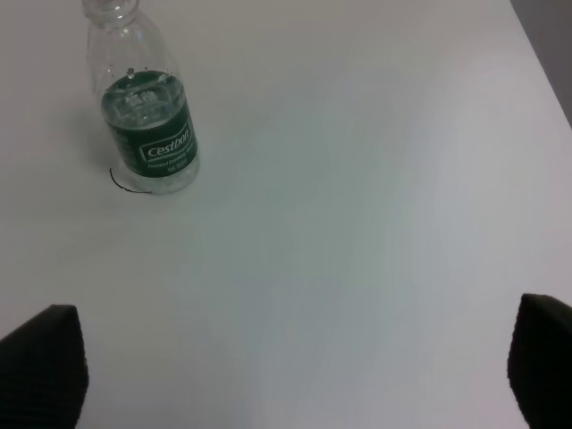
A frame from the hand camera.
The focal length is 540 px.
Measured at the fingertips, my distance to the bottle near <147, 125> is 29.0 cm.
